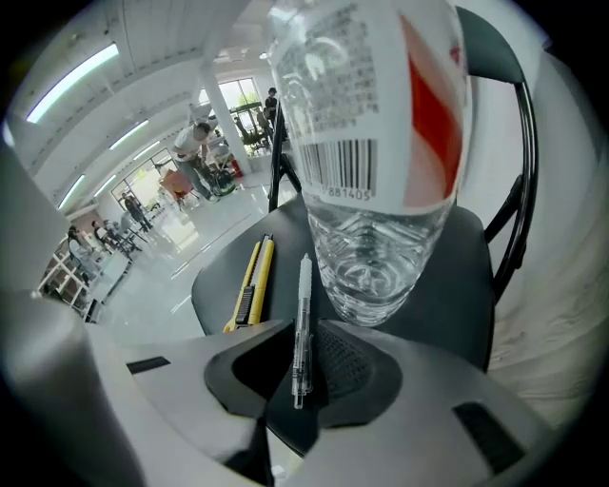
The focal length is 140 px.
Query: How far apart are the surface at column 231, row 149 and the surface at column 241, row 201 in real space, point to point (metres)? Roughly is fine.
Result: 1.6 meters
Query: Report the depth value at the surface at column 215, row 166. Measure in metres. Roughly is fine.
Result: I'd say 2.4 meters.
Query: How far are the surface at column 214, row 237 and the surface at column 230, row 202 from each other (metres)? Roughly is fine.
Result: I get 0.7 meters.
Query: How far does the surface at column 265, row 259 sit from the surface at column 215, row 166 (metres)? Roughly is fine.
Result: 3.3 meters or so.
